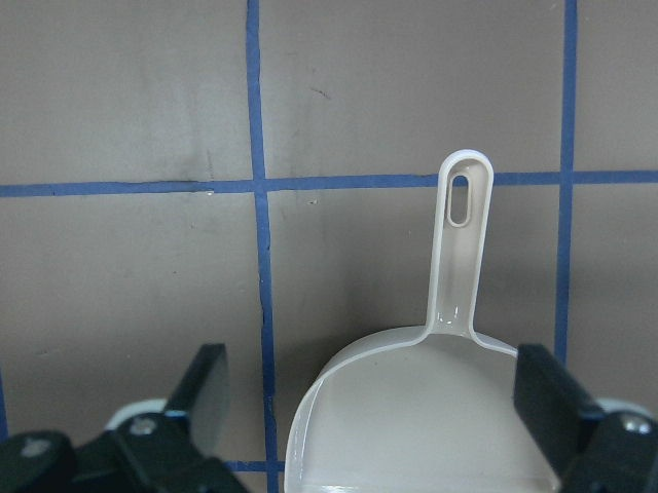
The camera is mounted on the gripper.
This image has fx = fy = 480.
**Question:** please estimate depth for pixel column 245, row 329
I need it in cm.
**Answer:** Close to 38.3 cm.

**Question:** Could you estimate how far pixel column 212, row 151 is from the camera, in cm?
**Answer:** The depth is 37.3 cm.

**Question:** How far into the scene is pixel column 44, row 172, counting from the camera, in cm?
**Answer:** The camera is 38.7 cm from pixel column 44, row 172.

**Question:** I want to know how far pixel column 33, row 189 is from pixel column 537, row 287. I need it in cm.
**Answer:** I get 41.1 cm.

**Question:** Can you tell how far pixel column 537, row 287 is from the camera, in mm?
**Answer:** I'd say 368 mm.

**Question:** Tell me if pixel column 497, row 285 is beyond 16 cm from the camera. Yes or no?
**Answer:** yes

